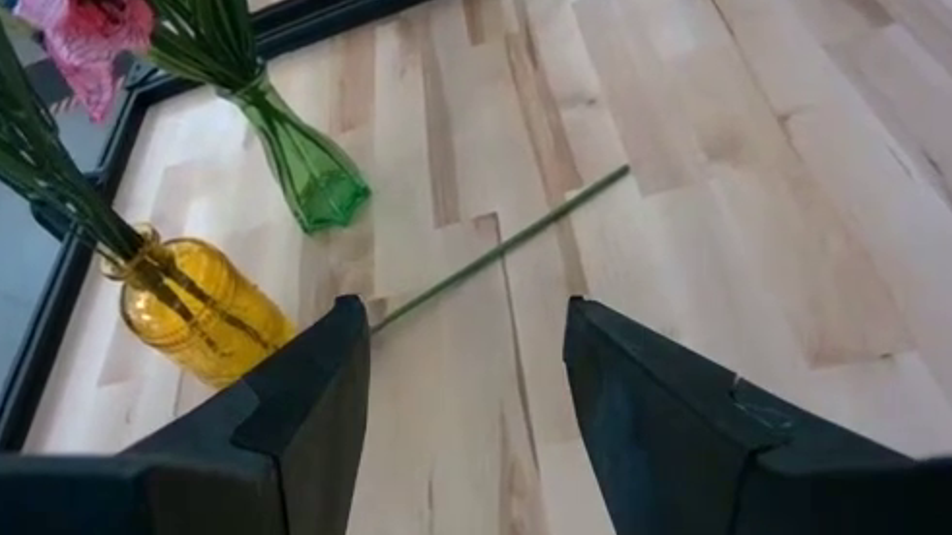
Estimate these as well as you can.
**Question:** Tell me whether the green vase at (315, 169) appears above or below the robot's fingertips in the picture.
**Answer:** Above.

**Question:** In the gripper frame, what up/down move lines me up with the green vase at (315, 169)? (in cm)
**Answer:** 6.4 down

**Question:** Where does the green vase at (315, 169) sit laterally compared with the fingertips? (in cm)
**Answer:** 7.9 left

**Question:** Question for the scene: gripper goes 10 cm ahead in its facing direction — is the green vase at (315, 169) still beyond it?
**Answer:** Yes.

